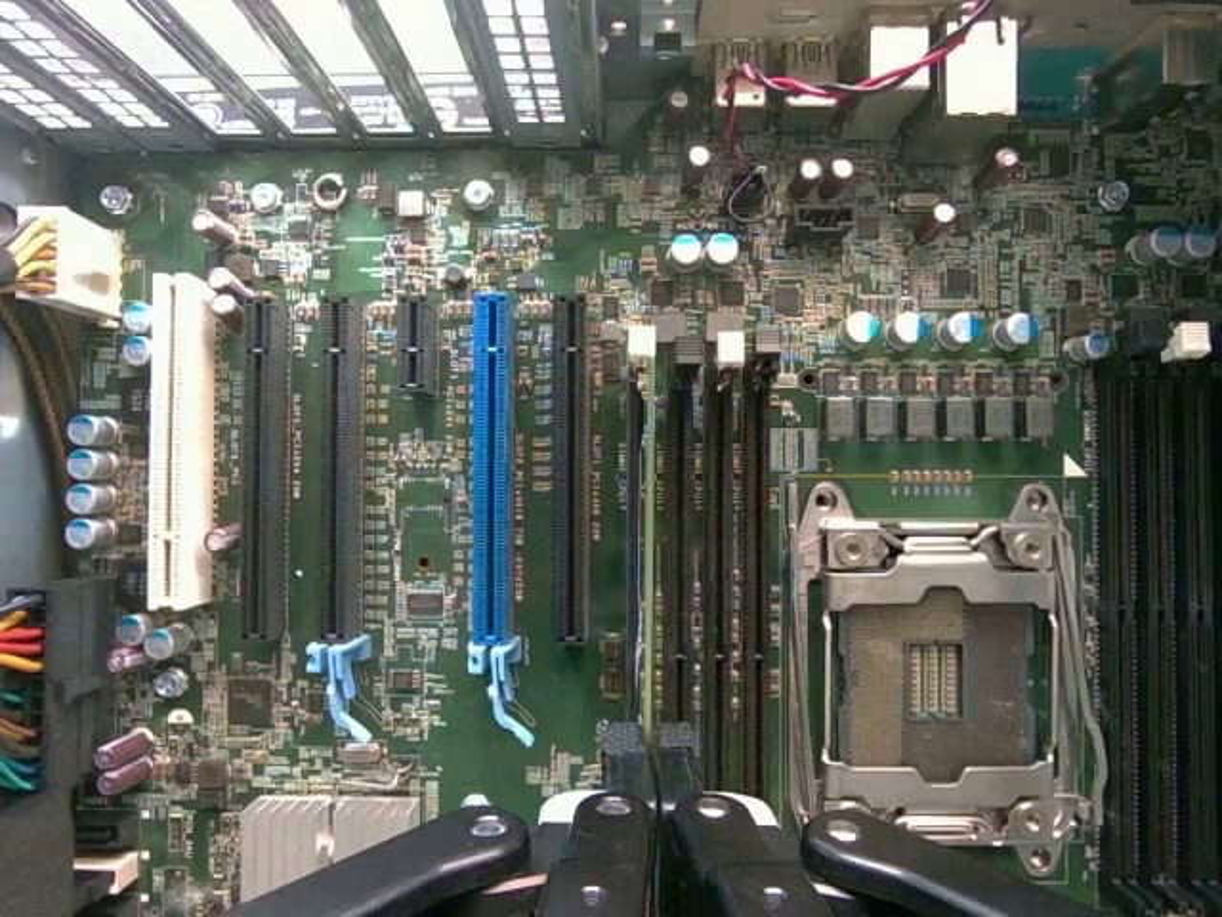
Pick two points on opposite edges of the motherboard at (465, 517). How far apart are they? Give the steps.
True size: about 26.6 cm
Edge pixels: (113, 523), (1094, 508)
Size in the image = sqrt((1094 - 113)^2 + (523 - 508)^2) = 981 px
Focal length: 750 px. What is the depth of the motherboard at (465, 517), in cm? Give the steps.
Depth = focal length * true size / size in the image = 750 * 26.6 / 981 = 20.3 cm
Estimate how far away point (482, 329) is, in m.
0.196
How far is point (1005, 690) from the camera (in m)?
0.197
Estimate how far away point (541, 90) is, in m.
0.176
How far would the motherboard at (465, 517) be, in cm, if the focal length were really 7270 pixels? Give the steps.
Depth = focal length * true size / size in the image = 7270 * 26.6 / 981 = 197.1 cm
